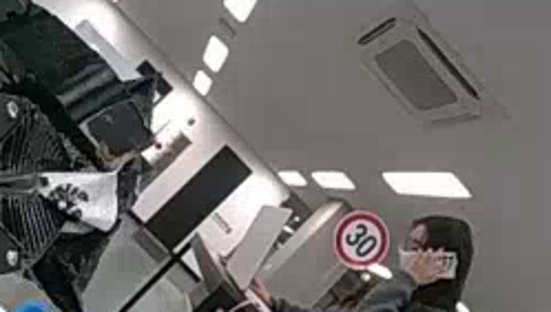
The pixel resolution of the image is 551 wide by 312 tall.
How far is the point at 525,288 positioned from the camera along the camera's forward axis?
4570 mm

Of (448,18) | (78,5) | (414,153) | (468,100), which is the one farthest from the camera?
(78,5)

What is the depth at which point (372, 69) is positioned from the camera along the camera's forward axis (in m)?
3.63

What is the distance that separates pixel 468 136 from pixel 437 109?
27.8cm

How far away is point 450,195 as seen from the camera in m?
4.23

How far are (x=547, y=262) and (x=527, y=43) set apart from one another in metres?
2.19

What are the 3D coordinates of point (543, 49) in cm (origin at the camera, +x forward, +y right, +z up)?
(244.1, 125.2, 49.7)

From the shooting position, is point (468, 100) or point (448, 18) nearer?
point (448, 18)

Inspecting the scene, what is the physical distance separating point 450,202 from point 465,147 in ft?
3.19

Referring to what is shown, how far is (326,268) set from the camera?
6.23 metres

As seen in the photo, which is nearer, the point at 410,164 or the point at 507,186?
the point at 507,186

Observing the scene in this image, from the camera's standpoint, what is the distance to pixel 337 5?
3.36 m

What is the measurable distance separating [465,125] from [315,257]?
10.989ft

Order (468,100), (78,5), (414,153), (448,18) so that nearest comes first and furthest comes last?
(448,18)
(468,100)
(414,153)
(78,5)

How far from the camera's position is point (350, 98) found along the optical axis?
13.904ft

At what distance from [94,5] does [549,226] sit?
611.7 centimetres

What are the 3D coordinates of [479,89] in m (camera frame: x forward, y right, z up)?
(2.971, 1.174, 0.382)

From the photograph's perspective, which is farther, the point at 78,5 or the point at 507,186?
the point at 78,5

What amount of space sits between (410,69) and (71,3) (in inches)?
207.46

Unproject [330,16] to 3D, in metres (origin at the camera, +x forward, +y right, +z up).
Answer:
(3.524, 0.377, 0.983)

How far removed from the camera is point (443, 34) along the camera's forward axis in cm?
284.9

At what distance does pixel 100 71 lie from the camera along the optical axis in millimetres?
192

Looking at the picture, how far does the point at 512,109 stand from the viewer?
9.543 ft
